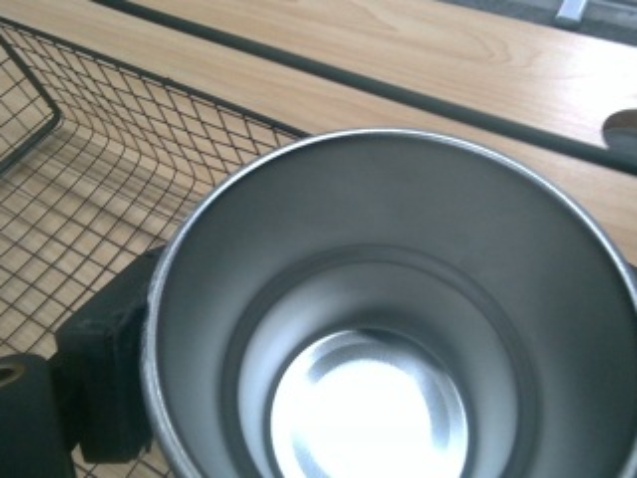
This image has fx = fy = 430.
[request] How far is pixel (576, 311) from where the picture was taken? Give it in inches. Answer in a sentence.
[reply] Pixel (576, 311) has a depth from the camera of 3.0 inches.
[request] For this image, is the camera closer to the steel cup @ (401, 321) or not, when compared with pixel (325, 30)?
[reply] yes
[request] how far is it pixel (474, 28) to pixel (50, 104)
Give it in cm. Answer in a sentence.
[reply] The 3D distance between pixel (474, 28) and pixel (50, 104) comes to 28.3 centimetres.
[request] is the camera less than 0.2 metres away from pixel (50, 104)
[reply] no
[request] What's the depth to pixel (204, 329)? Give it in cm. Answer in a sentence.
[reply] From the lens, pixel (204, 329) is about 8.2 centimetres away.
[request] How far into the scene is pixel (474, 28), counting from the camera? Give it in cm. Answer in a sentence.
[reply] In this image, the depth of pixel (474, 28) is roughly 30.3 centimetres.
